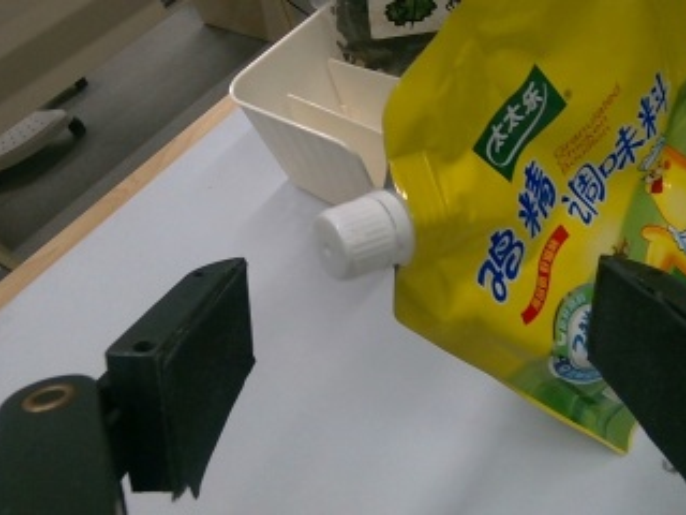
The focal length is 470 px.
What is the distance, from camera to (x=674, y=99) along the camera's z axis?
189 mm

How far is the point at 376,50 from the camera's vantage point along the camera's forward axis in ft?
1.103

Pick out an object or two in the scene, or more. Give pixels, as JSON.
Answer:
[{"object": "smooth cream plastic tray", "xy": [316, 119]}]

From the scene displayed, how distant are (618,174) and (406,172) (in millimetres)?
106

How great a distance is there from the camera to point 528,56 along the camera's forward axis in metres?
0.141

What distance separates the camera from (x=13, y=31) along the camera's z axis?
3.692ft

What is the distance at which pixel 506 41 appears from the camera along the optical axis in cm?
13.5

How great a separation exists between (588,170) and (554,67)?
0.135 feet

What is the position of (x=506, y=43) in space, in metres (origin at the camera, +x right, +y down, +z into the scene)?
(0.049, -0.064, 0.135)

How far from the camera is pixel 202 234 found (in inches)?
14.65

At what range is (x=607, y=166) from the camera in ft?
0.562

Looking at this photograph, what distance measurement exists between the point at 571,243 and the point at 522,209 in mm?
31

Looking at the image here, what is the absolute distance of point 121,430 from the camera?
0.226 ft

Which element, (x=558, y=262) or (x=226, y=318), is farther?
(x=558, y=262)

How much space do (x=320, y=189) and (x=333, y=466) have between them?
18.3 cm

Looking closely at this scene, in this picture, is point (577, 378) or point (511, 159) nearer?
point (511, 159)

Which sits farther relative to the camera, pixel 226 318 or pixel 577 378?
pixel 577 378

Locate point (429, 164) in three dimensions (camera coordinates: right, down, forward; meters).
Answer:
(0.024, -0.026, 0.126)
